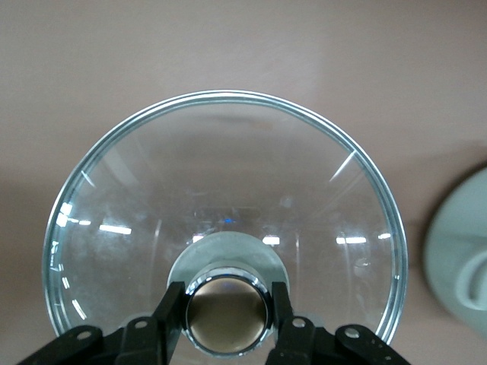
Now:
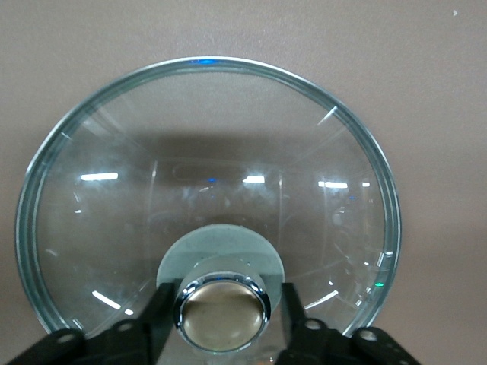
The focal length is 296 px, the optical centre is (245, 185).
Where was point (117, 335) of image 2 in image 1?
on the gripper
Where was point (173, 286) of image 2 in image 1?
on the gripper
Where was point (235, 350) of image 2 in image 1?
moved
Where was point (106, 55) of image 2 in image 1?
hidden
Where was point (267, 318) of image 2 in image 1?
moved
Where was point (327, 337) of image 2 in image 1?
on the gripper
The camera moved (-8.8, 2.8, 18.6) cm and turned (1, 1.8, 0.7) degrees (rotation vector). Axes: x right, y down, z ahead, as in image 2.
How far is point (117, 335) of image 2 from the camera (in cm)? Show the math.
Same point in image 1: it moves with the camera, so can't triangulate
Estimated depth ≈ 10.8 cm
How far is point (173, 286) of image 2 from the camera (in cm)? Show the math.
Same point in image 1: it moves with the camera, so can't triangulate
Estimated depth ≈ 15.5 cm
